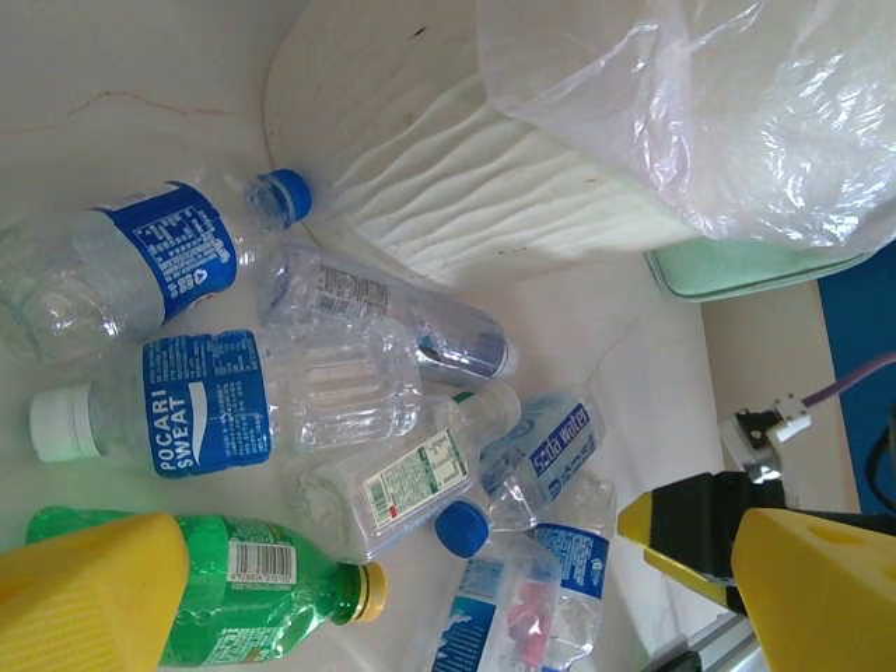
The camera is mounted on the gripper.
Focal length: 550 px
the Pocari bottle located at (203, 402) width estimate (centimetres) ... 5.8
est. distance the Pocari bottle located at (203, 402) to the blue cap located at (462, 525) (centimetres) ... 18.5
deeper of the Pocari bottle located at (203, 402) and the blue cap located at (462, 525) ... blue cap
